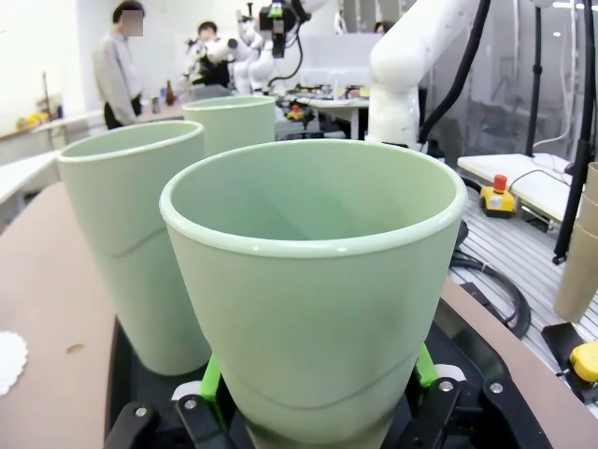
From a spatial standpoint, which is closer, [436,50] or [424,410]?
[424,410]

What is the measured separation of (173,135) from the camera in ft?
0.662

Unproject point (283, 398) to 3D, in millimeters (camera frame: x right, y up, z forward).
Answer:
(-4, -44, 82)

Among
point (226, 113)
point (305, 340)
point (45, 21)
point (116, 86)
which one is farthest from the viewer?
point (45, 21)

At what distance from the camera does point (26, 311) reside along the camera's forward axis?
265 millimetres

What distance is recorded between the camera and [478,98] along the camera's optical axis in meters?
2.839

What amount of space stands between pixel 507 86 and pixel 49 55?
530.3 centimetres

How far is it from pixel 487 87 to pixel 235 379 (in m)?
3.437

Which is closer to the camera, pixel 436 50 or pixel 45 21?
pixel 436 50

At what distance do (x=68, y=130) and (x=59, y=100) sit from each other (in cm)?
98.2

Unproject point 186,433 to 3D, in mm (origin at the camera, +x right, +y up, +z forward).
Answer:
(-33, -60, 84)

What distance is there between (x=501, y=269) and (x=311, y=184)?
1.906ft

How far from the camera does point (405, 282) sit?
0.209 ft

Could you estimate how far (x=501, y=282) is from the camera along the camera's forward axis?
1.717 ft

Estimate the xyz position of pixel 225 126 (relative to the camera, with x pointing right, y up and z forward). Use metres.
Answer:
(-0.060, 0.085, 0.268)

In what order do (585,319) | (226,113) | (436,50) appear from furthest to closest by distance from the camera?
(436,50) > (585,319) > (226,113)

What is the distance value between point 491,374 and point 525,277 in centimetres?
44.1

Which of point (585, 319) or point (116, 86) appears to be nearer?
point (585, 319)

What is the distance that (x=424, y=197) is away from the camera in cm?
10.1

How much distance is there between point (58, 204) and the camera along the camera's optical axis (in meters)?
0.531

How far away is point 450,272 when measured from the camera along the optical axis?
567mm

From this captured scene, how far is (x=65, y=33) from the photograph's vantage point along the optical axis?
2.406m

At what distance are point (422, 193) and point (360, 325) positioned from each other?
5.4cm
